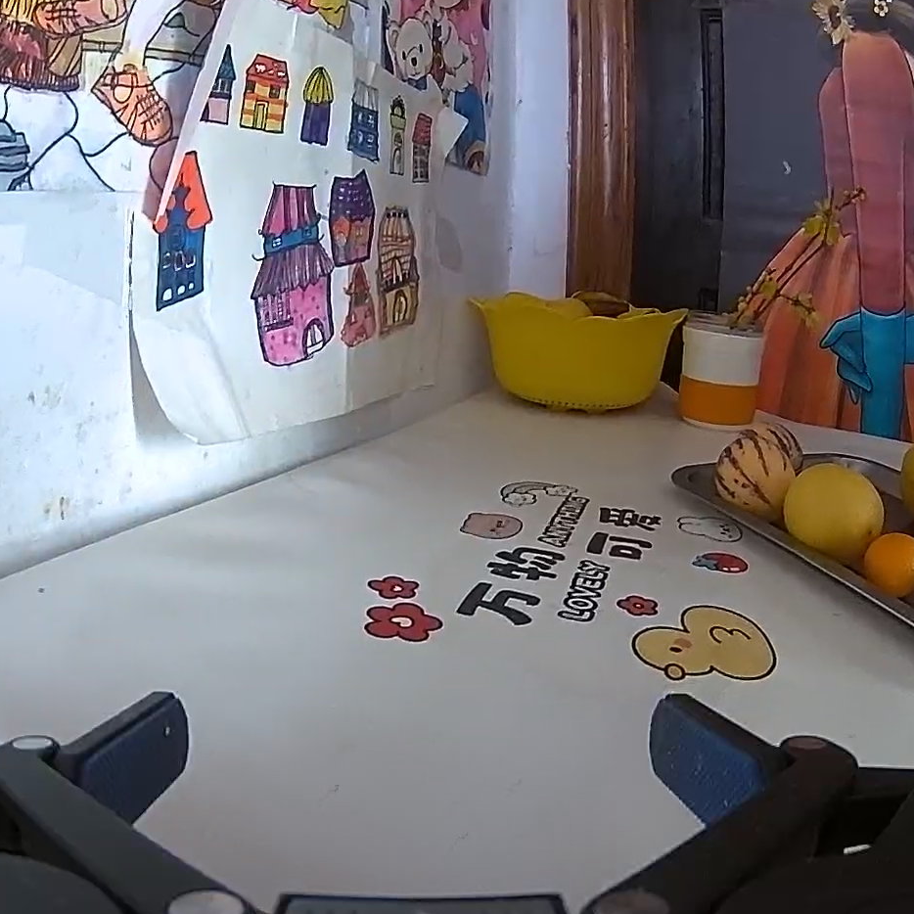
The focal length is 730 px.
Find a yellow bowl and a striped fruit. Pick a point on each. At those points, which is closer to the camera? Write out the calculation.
Yellow bowl: pixel (562, 355), depth ≈ 64.4 cm
Striped fruit: pixel (753, 475), depth ≈ 39.8 cm
Comparison: 39.8 < 64.4
Closer: striped fruit
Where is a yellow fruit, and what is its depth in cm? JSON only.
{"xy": [834, 510], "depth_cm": 33.8}
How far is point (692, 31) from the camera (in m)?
0.813
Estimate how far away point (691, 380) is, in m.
0.659
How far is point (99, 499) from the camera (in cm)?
32.1
